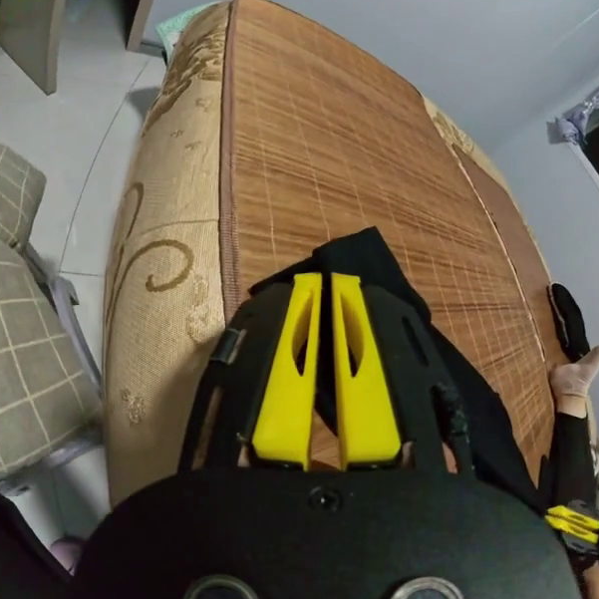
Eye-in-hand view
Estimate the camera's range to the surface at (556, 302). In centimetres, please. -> 97.5 cm.
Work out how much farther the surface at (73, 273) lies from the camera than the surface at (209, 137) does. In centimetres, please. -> 39.4 cm.
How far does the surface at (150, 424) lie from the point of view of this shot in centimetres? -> 20.3 cm.
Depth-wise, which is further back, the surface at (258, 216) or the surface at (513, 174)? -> The surface at (513, 174).
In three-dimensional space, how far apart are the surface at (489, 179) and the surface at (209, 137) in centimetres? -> 144.7 cm.
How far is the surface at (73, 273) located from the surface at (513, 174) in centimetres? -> 333.8 cm.
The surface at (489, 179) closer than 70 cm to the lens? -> No.
